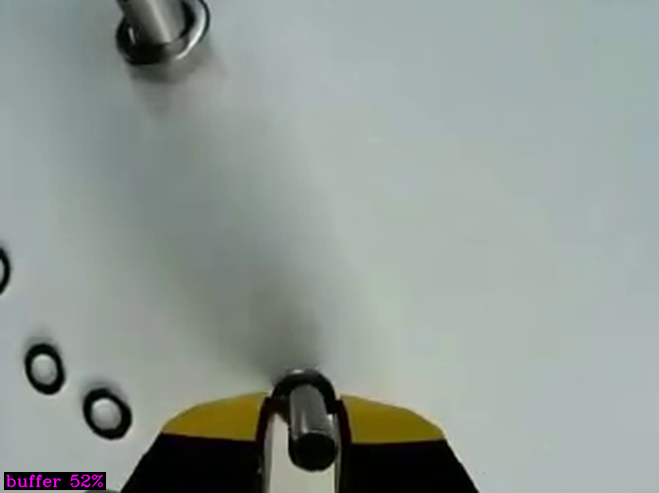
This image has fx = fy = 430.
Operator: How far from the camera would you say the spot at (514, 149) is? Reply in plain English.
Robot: The picture puts the spot at (514, 149) at a depth of 6.0 inches.
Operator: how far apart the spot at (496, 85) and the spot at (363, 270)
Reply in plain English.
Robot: A straight line from the spot at (496, 85) to the spot at (363, 270) would be 3.7 inches long.
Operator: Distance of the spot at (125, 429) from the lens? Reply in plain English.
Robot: Looking through the camera, the spot at (125, 429) is about 4.9 inches away.
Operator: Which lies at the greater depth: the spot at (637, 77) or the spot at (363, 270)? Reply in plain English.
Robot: In this photo, of the spot at (637, 77) and the spot at (363, 270), the more distant one is the spot at (637, 77).
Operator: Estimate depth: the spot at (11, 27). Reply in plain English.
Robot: The depth of the spot at (11, 27) is 5.7 inches.
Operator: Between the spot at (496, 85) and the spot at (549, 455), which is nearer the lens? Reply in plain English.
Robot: Looking at the spot at (549, 455) and the spot at (496, 85), the camera sits closer to the spot at (549, 455).
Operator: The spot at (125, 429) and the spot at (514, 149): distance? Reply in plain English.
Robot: The actual distance between the spot at (125, 429) and the spot at (514, 149) is close to 6.8 inches.
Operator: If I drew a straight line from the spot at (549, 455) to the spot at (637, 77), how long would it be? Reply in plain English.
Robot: The vector from the spot at (549, 455) to the spot at (637, 77) has a length of 7.2 inches.
